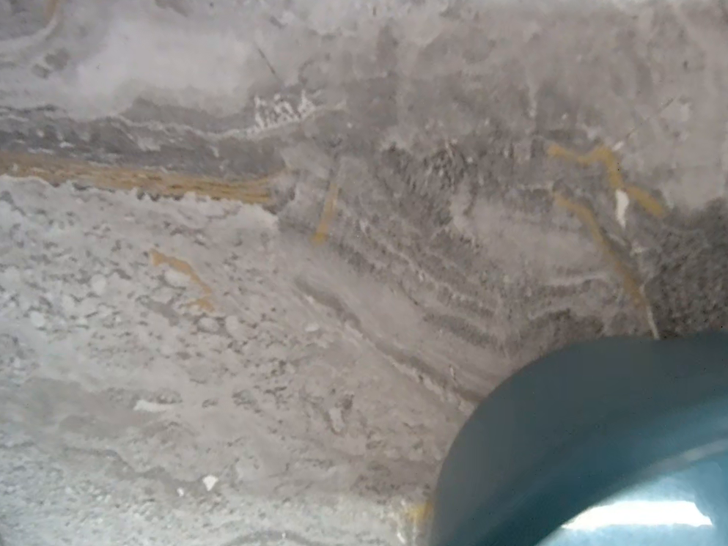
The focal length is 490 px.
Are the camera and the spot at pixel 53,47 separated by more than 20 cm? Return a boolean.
False
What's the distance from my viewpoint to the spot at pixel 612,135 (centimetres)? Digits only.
9.7
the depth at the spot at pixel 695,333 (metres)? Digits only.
0.098
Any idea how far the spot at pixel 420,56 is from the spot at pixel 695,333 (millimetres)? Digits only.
80
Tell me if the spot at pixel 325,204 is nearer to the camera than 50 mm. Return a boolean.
False
